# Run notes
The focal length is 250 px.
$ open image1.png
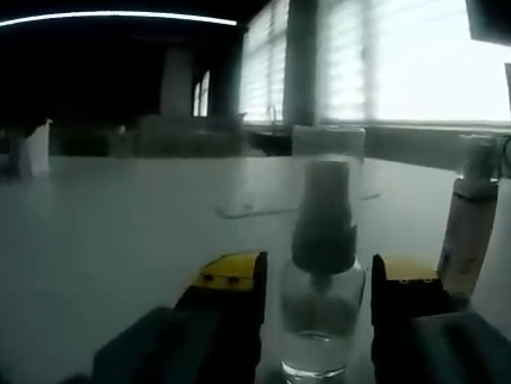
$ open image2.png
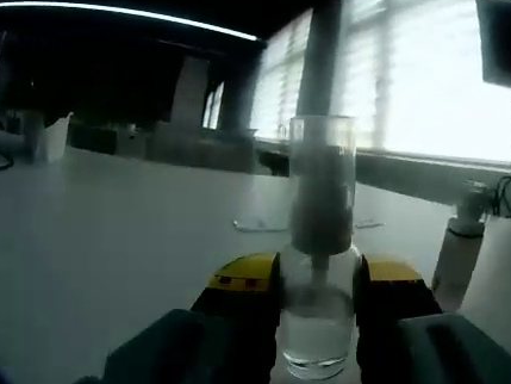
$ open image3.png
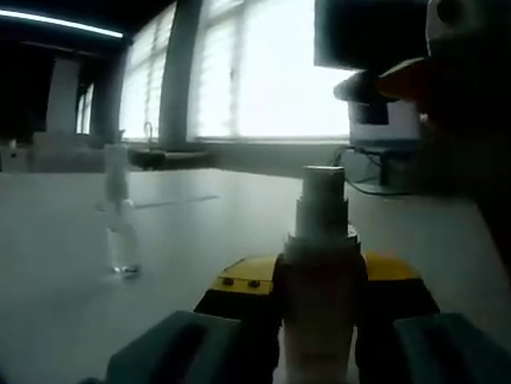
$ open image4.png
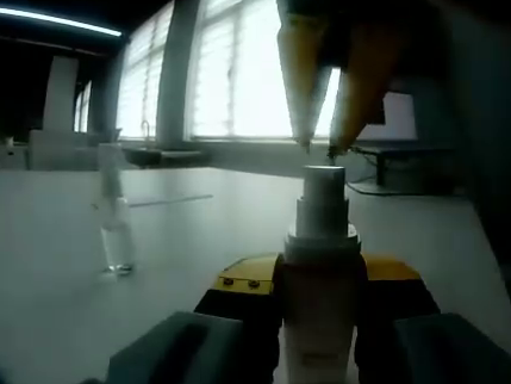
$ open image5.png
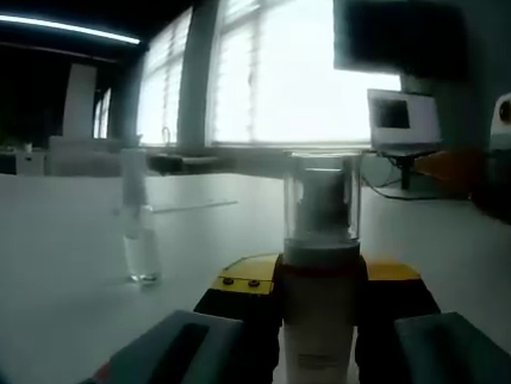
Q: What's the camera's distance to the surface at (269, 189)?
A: 829mm.
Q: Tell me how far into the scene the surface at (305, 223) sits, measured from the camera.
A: 90mm.
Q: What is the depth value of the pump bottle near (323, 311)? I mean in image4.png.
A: 95mm.
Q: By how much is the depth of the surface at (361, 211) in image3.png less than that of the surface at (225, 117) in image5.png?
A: 1662mm.
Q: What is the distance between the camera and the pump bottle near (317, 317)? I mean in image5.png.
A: 91mm.
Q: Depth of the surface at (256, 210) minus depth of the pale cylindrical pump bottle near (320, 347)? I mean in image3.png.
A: 401mm.
